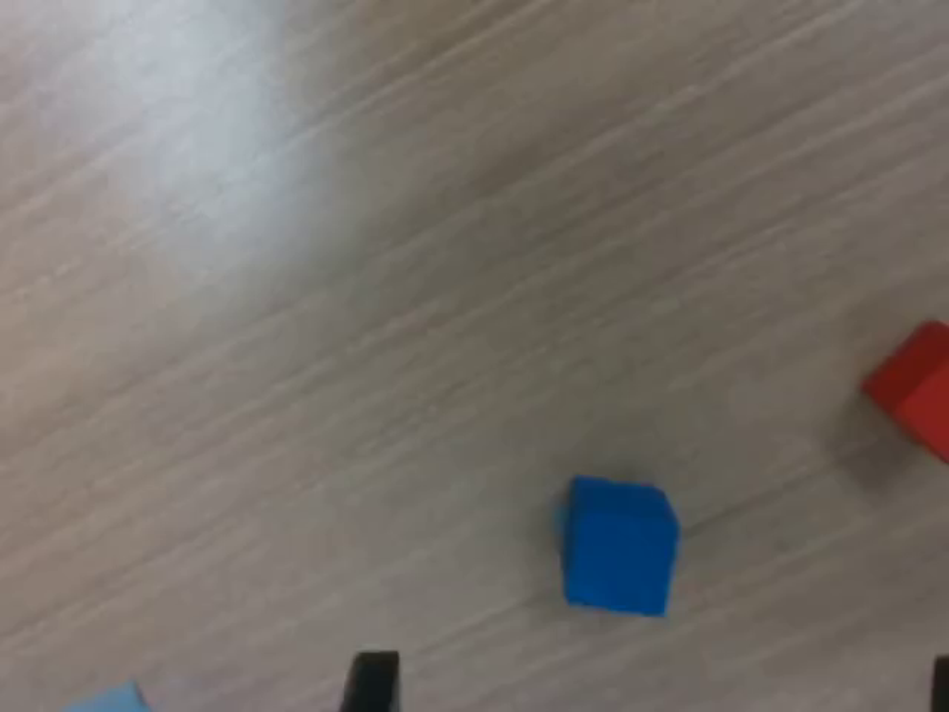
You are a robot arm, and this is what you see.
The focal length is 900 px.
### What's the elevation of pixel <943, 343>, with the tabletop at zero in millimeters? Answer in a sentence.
It's 16 mm up.

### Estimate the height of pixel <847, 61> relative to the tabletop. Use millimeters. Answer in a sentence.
It's 0 mm up.

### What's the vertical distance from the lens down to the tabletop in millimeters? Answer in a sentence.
The camera is at 241 mm.

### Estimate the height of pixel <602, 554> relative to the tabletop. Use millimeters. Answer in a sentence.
Its height is 29 mm.

